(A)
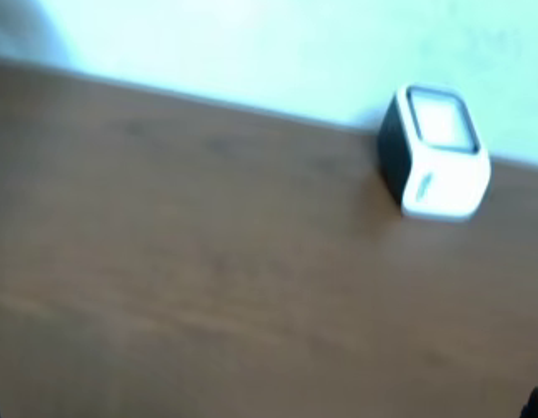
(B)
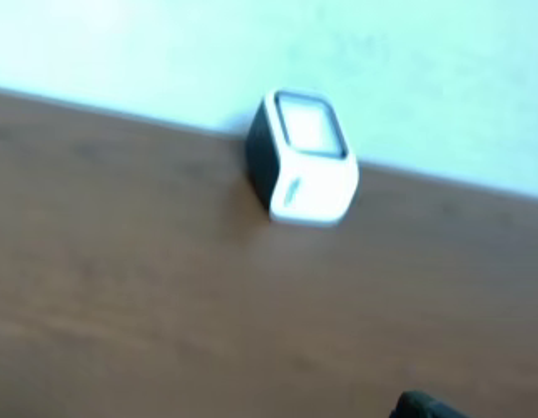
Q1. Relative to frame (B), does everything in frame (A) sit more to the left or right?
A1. Right

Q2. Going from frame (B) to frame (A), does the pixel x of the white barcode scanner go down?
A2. No

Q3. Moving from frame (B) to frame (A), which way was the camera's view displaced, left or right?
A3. Left

